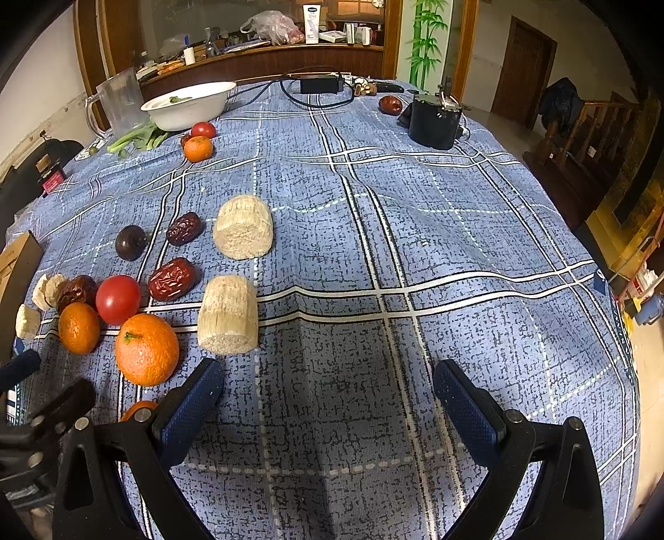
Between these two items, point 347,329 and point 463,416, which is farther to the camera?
point 347,329

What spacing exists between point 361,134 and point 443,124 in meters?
0.092

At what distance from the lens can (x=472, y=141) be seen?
0.235 m

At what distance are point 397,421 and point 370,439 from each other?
1.5cm

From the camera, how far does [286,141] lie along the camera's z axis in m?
0.234

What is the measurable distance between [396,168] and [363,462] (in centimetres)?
21.9

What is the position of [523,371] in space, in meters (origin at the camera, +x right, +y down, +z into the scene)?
(0.105, 0.046, 0.102)

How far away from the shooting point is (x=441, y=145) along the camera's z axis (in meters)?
0.235

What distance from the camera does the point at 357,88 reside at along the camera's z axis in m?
0.347

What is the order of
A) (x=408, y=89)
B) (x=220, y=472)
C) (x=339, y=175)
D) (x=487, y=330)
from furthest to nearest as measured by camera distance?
(x=408, y=89) > (x=339, y=175) > (x=487, y=330) > (x=220, y=472)

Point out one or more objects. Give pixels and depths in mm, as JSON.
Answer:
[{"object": "pale cylinder", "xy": [228, 315], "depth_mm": 102}, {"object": "cloth", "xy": [457, 249], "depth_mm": 141}]

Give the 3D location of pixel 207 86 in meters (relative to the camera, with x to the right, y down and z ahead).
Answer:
(-0.205, -0.341, 0.297)

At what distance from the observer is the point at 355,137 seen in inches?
9.37

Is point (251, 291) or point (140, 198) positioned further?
point (140, 198)

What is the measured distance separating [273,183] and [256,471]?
0.193 metres

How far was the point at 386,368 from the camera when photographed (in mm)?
113

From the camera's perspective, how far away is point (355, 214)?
16.2 cm

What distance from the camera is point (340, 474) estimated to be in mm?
85
